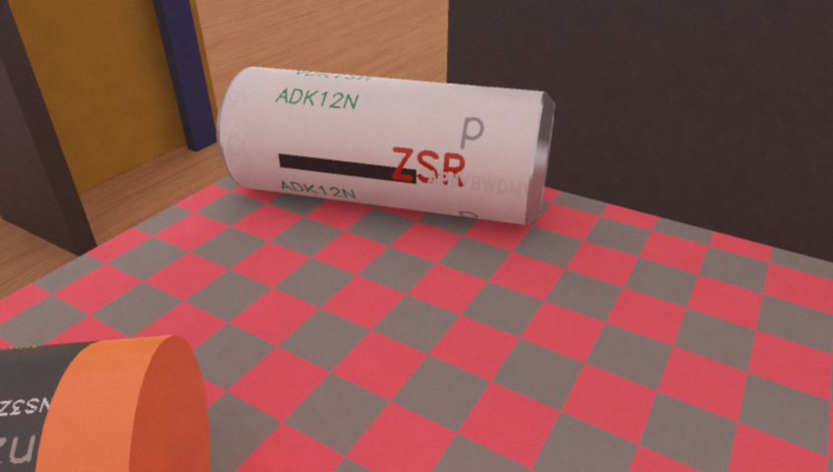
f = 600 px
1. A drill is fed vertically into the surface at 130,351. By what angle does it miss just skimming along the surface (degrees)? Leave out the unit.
73
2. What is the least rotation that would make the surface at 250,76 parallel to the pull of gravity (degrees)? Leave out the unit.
80
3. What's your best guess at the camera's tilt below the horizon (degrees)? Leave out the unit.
34
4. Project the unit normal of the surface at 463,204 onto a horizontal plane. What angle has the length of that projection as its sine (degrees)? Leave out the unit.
66
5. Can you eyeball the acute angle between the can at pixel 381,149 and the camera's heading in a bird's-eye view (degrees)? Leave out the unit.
75
